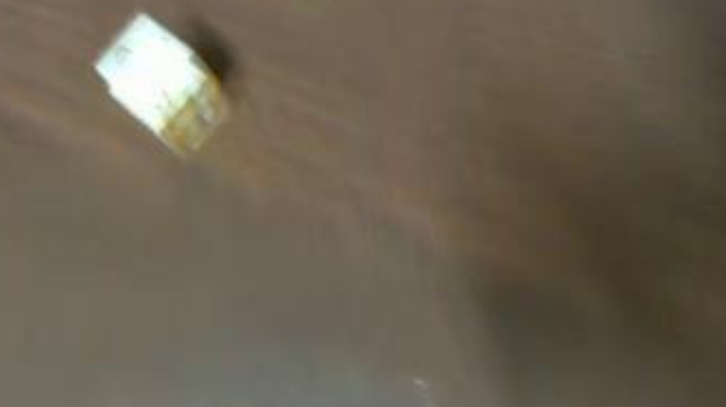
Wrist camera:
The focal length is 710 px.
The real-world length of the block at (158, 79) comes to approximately 51mm.
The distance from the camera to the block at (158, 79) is 270mm.
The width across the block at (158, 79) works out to 33mm.
